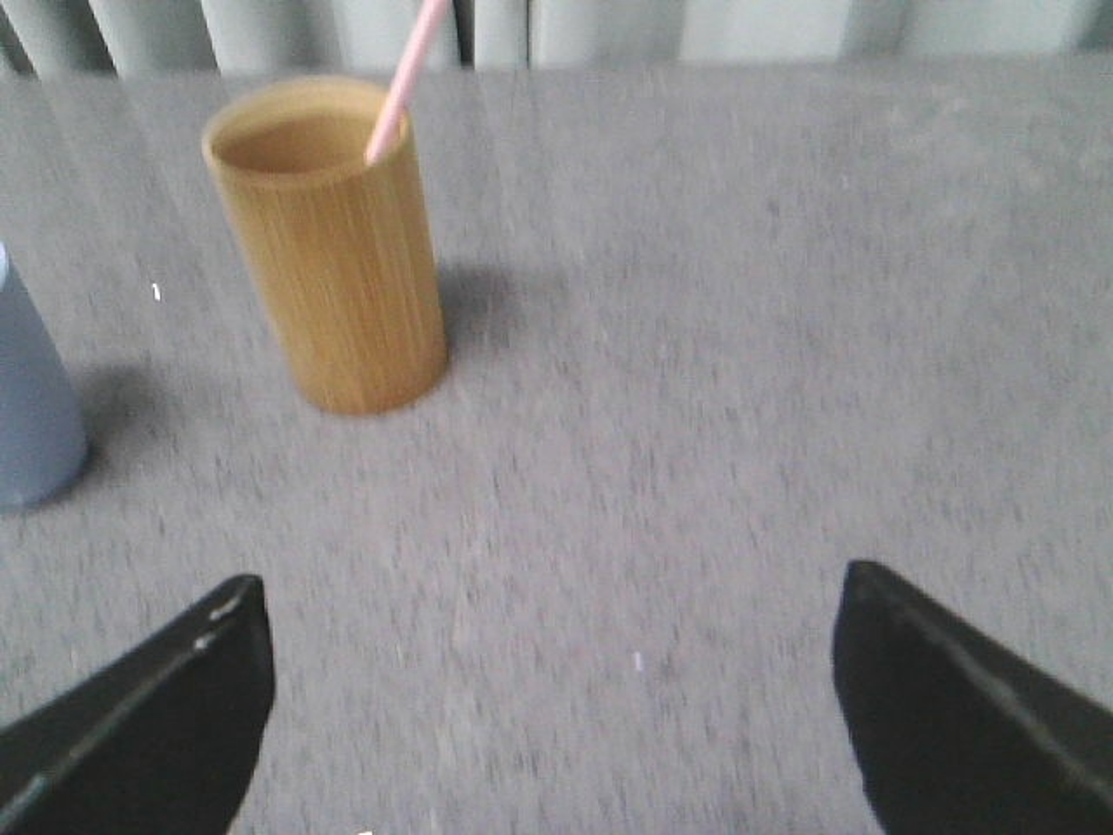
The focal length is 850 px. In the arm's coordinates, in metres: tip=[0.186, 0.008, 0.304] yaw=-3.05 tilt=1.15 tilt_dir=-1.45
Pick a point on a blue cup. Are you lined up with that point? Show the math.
Blue cup: pixel (44, 444)
Spot straight below the gripper: below the picture
Error right in the picture ≈ -0.232 m
Error up in the picture ≈ 0.187 m
Picture right, in the arm's axes = (cos(yaw), sin(yaw)) = (cos(-3.05), sin(-3.05)) = (-0.996, -0.091)
Picture up, in the arm's axes = (-sin(yaw), cos(yaw)) = (0.091, -0.996)
Move = error right × picture right + error up × picture up = -0.232 × (-0.996, -0.091) + 0.187 × (0.091, -0.996) = (0.248, -0.165) m
New position = tip + move = (0.186, 0.008) + (0.248, -0.165) = (0.434, -0.157) m
Length of the move = √(0.248² + (-0.165)²) = 0.298 m
Lined up (within 0.02 m)? 0.298 ≥ 0.02, so no
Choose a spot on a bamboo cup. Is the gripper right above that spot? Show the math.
Bamboo cup: pixel (331, 227)
Spot straight below the gripper: below the picture
Error right in the picture ≈ -0.095 m
Error up in the picture ≈ 0.225 m
Picture right, in the arm's axes = (cos(yaw), sin(yaw)) = (cos(-3.05), sin(-3.05)) = (-0.996, -0.091)
Picture up, in the arm's axes = (-sin(yaw), cos(yaw)) = (0.091, -0.996)
Move = error right × picture right + error up × picture up = -0.095 × (-0.996, -0.091) + 0.225 × (0.091, -0.996) = (0.115, -0.215) m
New position = tip + move = (0.186, 0.008) + (0.115, -0.215) = (0.301, -0.207) m
Length of the move = √(0.115² + (-0.215)²) = 0.244 m
Lined up (within 0.02 m)? 0.244 ≥ 0.02, so no
